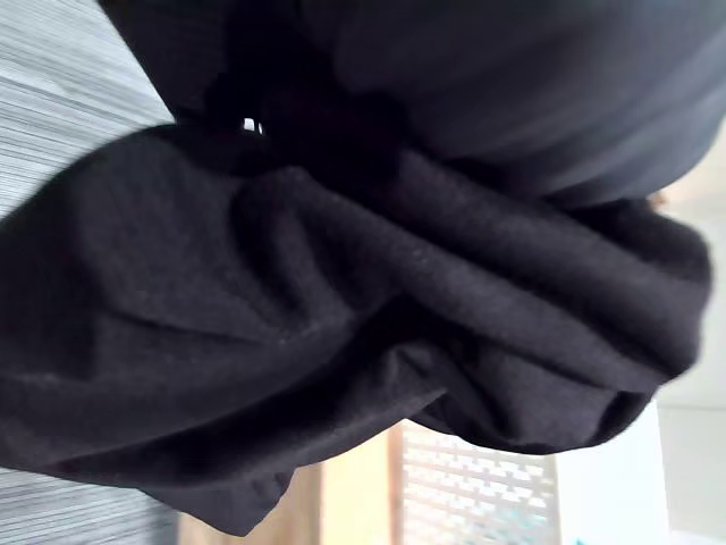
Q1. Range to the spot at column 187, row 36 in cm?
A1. 6.1

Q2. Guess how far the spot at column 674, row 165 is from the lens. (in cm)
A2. 6.5

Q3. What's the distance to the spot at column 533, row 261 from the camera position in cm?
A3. 6.1

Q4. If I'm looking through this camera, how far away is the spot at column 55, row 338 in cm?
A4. 5.8

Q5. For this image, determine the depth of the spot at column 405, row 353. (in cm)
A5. 7.0

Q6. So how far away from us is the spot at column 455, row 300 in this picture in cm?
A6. 6.1

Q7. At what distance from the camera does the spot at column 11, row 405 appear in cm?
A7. 6.0

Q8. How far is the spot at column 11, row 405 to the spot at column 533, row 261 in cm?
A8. 9.7

